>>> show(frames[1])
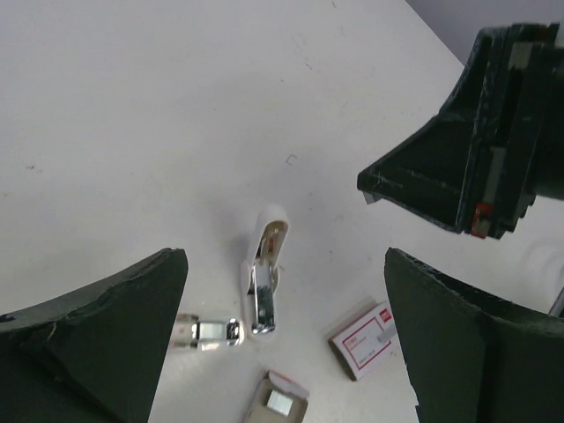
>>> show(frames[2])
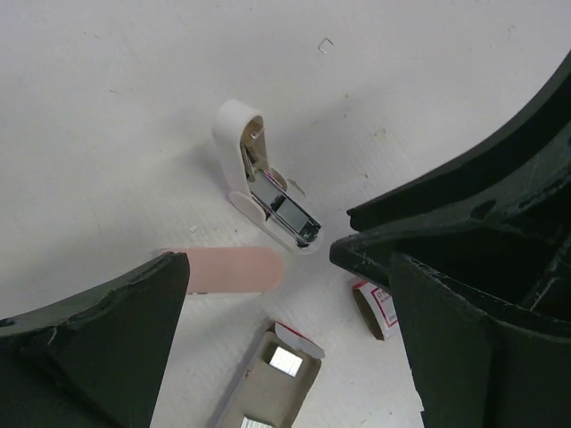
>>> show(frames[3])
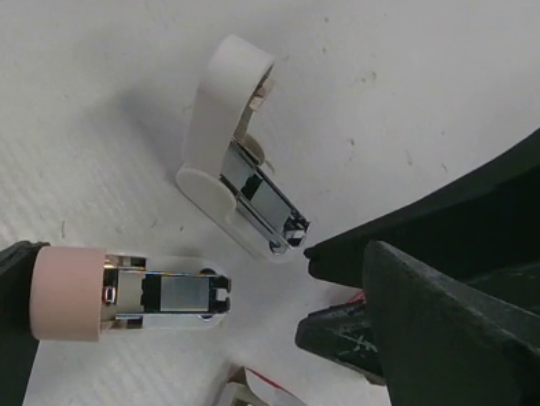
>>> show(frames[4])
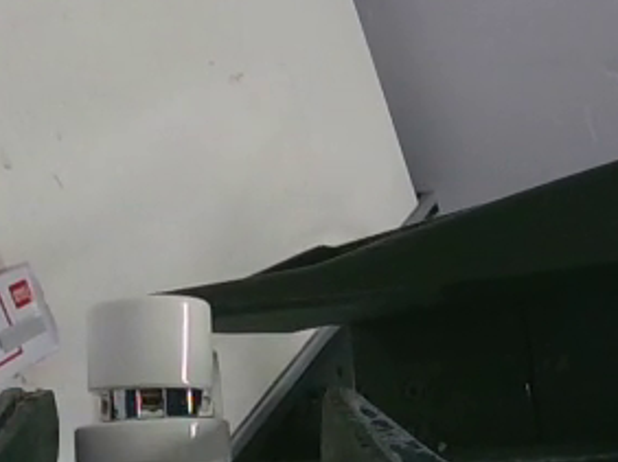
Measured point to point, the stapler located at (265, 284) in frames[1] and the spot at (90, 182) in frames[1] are 6.6 in apart.
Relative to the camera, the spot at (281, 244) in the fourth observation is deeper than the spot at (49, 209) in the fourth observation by 6.5 in.
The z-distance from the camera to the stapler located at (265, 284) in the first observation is 11.0 in.
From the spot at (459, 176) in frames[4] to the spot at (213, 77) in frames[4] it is 12.5 in.
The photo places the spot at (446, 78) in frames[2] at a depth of 12.1 in.
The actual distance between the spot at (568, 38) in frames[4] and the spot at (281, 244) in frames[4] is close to 11.6 in.
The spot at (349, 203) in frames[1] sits 14.4 in from the camera.
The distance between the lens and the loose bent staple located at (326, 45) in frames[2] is 10.5 in.
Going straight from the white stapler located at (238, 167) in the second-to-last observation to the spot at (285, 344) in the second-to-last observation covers 3.3 in.
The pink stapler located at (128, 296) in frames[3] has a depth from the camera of 6.6 in.
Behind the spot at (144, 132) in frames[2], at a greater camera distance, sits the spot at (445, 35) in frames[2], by 4.3 in.
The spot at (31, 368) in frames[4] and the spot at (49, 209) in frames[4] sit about 2.9 in from each other.
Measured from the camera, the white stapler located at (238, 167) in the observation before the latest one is 8.1 in away.
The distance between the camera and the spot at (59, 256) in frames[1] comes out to 10.0 in.
